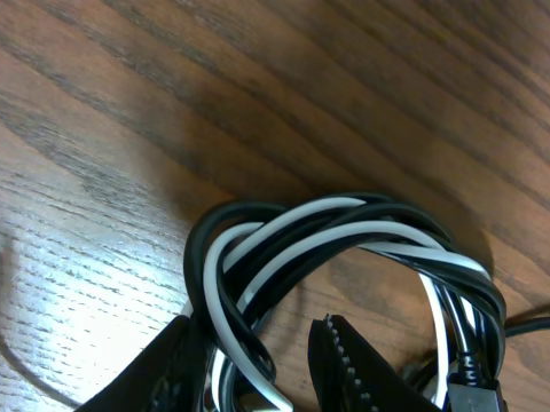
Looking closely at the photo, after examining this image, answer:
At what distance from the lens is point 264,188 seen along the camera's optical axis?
11.3 cm

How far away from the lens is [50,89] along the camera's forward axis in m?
0.095

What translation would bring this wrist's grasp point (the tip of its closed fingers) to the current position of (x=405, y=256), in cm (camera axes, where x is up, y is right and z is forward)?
(1.9, 4.1, 1.2)

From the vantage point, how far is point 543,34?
0.376 feet

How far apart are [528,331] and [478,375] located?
44 mm

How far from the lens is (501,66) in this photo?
0.115 metres

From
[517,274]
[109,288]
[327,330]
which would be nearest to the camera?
[327,330]

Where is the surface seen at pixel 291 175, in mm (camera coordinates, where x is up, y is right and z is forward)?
(9, 5, 113)

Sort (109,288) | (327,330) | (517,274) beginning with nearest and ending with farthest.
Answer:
(327,330) → (109,288) → (517,274)

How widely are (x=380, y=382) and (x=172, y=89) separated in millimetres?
85

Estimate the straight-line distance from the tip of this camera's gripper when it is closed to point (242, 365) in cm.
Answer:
0.8

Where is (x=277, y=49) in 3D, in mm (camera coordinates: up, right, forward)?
(43, 1, 102)

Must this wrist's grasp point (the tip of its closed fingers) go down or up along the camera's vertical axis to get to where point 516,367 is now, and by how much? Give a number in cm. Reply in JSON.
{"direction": "down", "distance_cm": 3.2}

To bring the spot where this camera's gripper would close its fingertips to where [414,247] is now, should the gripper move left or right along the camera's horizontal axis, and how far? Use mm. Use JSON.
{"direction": "right", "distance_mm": 44}

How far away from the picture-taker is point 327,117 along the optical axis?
0.110 metres

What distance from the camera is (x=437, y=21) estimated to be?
10.8 centimetres

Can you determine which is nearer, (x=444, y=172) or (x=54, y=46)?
(x=54, y=46)

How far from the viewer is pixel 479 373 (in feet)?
0.387

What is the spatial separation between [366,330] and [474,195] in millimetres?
60

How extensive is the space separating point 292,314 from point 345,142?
0.197ft

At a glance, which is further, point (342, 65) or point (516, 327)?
point (516, 327)

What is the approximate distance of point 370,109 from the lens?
0.366ft

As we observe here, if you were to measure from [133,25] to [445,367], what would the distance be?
0.463 feet

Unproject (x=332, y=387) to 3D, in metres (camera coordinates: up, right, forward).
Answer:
(-0.040, 0.013, 0.082)

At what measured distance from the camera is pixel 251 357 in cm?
9.2

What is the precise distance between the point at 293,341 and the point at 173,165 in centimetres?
7.4

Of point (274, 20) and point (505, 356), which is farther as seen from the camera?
point (505, 356)
